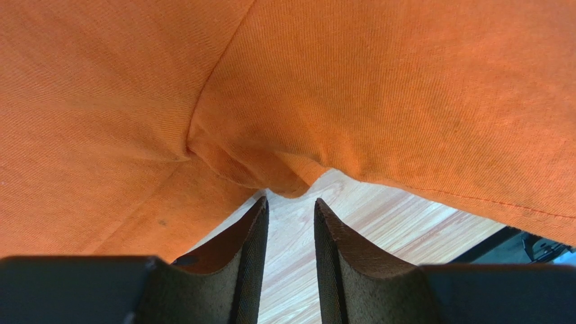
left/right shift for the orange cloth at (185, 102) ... left by 3.7 centimetres
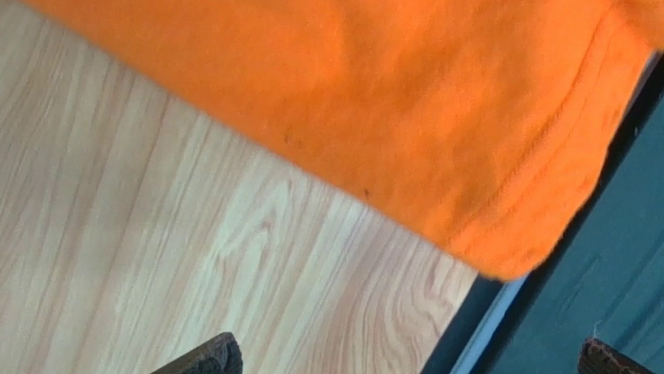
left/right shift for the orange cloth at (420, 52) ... right by 0.3 centimetres
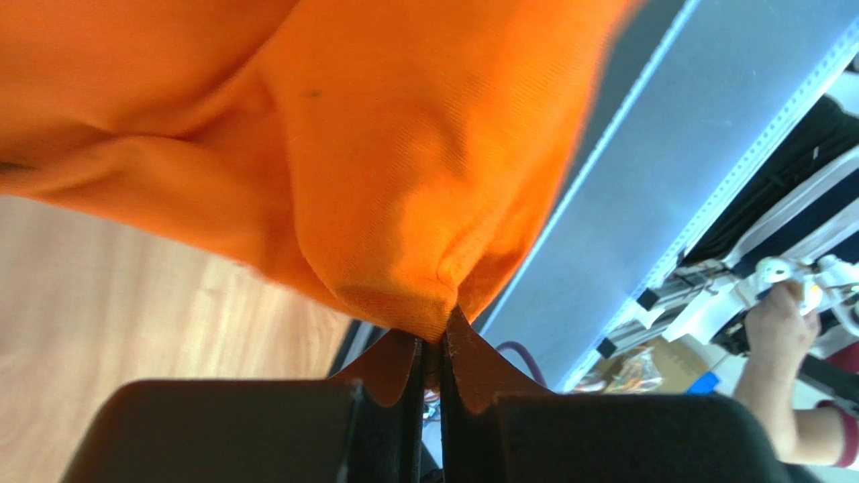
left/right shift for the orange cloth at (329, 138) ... left by 2.6 centimetres
